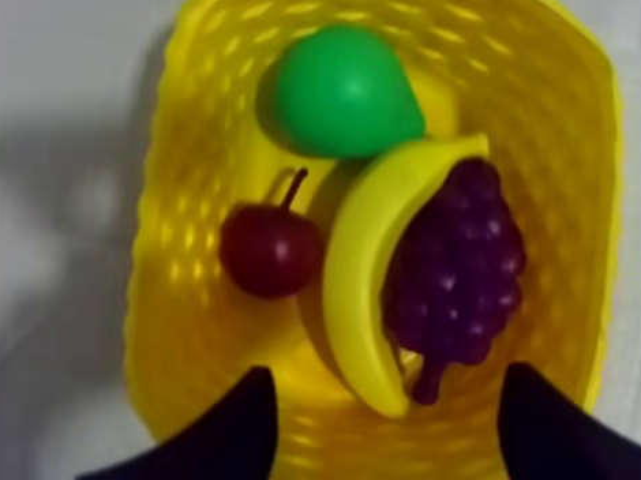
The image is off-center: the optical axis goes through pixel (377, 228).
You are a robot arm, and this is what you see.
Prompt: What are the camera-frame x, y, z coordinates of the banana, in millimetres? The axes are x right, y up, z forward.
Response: (-7, -19, 257)

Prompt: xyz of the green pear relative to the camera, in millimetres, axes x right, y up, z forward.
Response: (-17, 65, 250)

